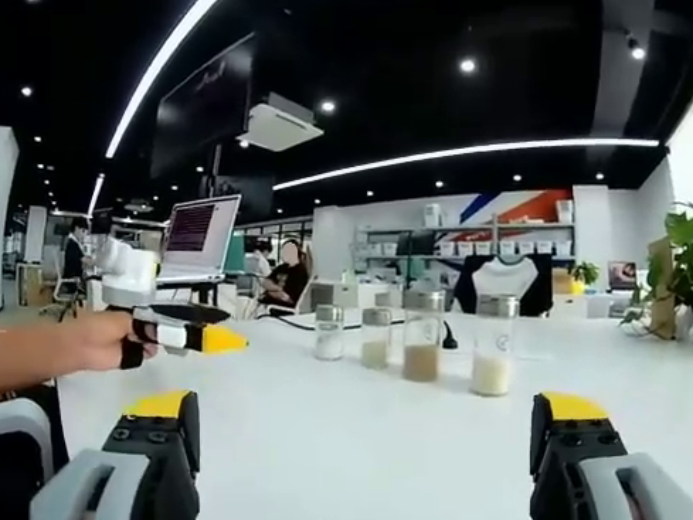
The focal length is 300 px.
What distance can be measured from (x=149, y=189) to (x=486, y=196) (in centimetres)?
659.5

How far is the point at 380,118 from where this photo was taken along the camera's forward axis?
3.632 m

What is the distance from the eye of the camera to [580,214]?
12.416 ft

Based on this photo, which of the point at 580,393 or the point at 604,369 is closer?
the point at 580,393

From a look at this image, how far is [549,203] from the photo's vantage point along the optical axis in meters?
4.230

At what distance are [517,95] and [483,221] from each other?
8.795 ft

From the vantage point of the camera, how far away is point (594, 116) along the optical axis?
239.5 cm

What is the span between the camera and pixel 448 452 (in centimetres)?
19.1

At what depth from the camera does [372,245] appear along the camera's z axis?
588.1 cm

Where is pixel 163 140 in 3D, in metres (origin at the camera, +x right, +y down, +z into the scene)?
(-0.686, -0.440, 0.900)

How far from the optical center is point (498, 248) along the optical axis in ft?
14.907

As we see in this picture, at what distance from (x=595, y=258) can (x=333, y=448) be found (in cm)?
513.8

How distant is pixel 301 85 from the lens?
3017 millimetres

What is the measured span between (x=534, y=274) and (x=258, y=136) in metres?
3.344

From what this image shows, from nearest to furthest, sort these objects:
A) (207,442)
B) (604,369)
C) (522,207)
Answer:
(207,442) < (604,369) < (522,207)

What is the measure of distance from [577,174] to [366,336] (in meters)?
5.439

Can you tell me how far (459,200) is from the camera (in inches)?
209.90

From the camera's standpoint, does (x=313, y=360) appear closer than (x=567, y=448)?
No

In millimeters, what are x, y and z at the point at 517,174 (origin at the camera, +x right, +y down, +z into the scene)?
(3057, -1551, 4595)

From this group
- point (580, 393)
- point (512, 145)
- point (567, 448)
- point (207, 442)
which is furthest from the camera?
point (512, 145)

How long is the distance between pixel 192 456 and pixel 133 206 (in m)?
6.643

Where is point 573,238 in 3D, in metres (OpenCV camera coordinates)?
(3.651, -0.360, 3.825)

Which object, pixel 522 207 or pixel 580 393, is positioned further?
pixel 522 207
